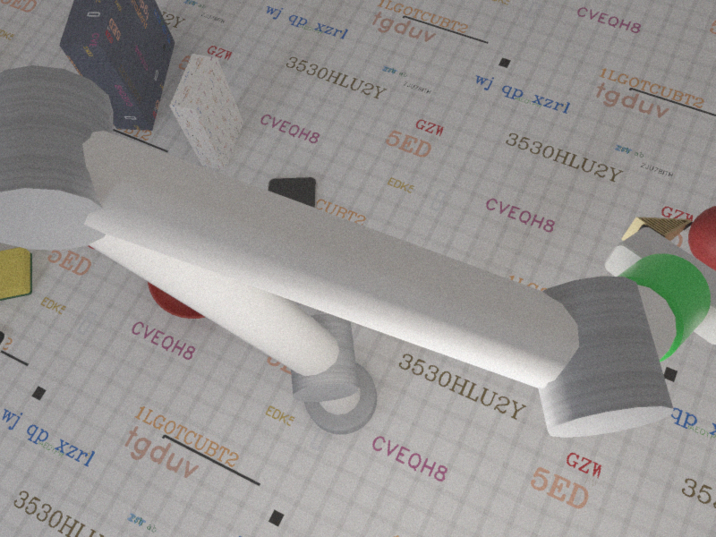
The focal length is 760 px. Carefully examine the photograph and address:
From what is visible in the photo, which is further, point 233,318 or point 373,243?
point 233,318

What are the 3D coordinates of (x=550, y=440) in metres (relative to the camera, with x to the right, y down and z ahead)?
(0.251, 0.224, 0.986)

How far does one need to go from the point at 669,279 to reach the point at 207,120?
752 millimetres

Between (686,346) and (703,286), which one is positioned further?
(686,346)

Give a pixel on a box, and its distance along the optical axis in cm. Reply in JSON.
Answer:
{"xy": [122, 55], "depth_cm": 111.2}

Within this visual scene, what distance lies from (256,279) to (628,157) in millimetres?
859

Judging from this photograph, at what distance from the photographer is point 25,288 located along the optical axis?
1.123 m

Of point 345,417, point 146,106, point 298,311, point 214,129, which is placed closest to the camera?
point 298,311

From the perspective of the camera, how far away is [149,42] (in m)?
1.202

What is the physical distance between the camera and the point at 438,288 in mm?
432

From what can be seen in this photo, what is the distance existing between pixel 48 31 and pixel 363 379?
86.2 cm

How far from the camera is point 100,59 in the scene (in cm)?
107.5

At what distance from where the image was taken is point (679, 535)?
0.927 m

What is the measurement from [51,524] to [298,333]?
1.732 ft

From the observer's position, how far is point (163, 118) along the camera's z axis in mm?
1246

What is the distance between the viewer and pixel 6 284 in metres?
1.121

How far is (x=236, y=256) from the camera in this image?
16.77 inches

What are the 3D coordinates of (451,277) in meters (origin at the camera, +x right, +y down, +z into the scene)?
(0.054, 0.005, 0.436)
